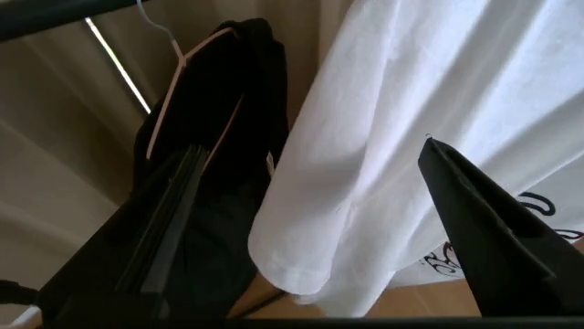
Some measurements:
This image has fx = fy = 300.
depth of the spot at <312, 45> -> 0.695 meters.
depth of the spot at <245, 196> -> 0.424 meters.
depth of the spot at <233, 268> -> 0.430 meters.
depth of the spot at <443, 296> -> 1.150 meters.
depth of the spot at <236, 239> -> 0.421 meters.
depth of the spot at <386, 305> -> 1.127 meters.
